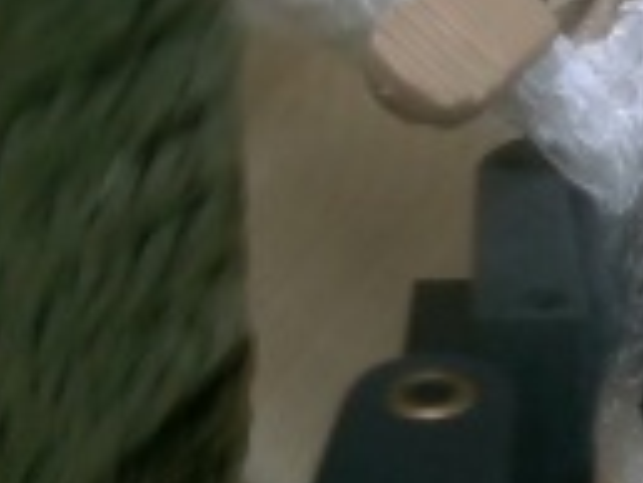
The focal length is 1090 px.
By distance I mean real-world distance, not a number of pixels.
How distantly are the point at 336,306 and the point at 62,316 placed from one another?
0.279 feet

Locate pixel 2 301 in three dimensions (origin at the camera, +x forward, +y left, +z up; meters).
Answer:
(0.071, 0.019, -0.003)

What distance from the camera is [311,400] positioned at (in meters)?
0.15

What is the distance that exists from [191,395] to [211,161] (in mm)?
29

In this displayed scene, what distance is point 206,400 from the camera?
109 millimetres

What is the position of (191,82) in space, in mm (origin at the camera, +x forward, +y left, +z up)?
(75, 9, 11)

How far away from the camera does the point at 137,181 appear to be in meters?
0.08

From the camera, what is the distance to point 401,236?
16.8 cm

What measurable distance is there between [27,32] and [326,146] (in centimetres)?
12.1

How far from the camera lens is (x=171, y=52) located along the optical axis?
71 millimetres

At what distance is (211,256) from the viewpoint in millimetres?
93

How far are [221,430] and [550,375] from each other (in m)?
0.05

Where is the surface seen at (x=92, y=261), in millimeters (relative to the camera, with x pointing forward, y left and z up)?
(77, 15, -1)

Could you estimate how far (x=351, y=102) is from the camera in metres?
0.18

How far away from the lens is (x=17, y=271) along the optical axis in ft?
0.23

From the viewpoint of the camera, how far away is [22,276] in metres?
0.07
